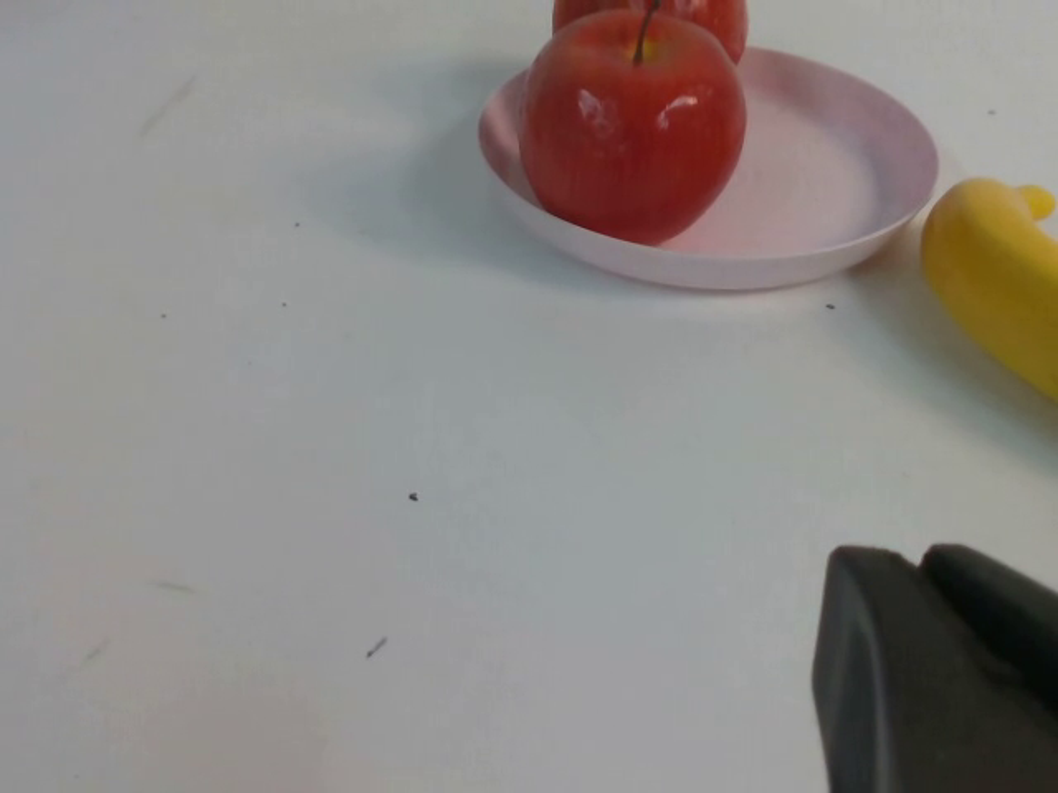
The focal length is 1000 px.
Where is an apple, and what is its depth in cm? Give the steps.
Position in the image: (633, 103)
Opposite edges: (526, 81), (736, 165)
Apparent span = sqrt((736 - 526)**2 + (165 - 81)**2) = 226 px
Actual span ~ 7.9 cm
Depth = focal length * actual span / apparent span = 1000 * 7.9 / 226 = 35.0 cm
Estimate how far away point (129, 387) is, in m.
0.322
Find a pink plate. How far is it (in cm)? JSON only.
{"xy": [838, 164], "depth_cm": 42.4}
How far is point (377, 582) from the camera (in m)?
0.264
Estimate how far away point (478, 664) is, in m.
0.245
